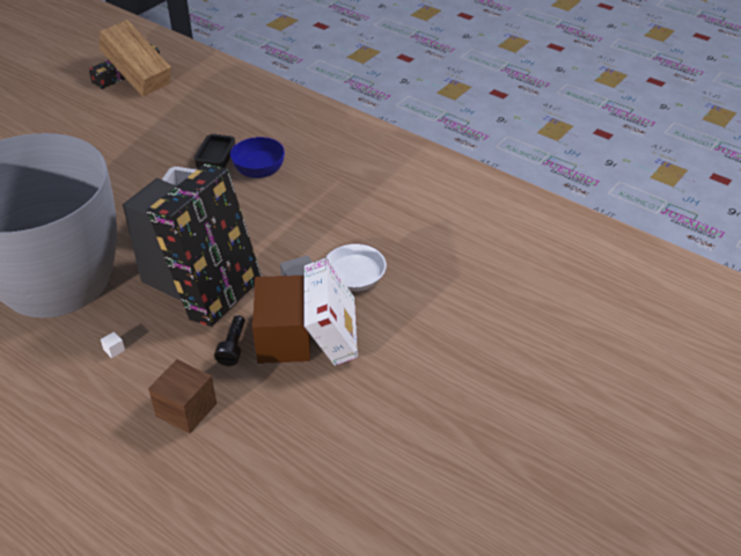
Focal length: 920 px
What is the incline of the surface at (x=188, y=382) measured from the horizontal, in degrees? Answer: 0 deg
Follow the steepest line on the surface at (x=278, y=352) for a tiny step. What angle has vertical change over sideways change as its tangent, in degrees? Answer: 90 deg
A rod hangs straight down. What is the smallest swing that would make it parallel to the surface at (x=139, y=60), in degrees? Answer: 68 deg
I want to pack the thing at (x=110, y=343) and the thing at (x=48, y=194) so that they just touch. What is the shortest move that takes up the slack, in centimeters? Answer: 7.0 cm
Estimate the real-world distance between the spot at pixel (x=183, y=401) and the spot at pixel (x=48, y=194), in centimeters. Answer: 40.5 cm
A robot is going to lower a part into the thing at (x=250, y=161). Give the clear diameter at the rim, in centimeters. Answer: 7.8 cm
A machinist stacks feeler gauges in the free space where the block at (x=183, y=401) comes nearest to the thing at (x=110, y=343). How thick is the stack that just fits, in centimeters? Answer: 9.9 cm
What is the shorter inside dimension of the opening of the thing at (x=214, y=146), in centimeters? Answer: 3.7 cm
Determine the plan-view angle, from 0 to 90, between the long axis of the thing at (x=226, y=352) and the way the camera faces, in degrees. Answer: 8 deg
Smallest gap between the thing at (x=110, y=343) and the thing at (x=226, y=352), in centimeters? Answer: 11.6 cm
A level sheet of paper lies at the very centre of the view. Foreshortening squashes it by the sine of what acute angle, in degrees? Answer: 43 deg
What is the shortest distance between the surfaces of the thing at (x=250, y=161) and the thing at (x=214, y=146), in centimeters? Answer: 0.9 cm
